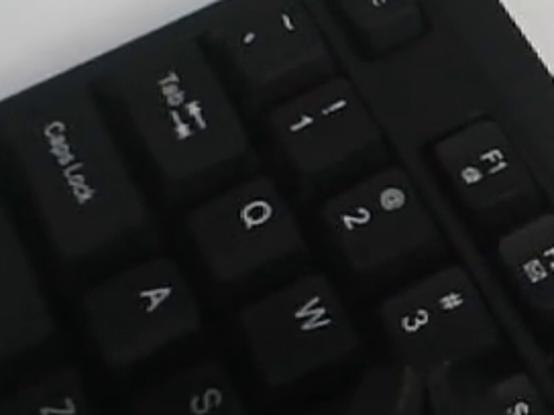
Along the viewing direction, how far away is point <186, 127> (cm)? 16.9 cm
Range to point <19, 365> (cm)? 15.7 cm
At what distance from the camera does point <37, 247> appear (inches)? 6.5 in
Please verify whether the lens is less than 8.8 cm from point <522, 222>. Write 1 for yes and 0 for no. 0
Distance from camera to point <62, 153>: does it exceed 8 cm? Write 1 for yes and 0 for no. 1
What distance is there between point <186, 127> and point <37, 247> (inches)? 1.2 in
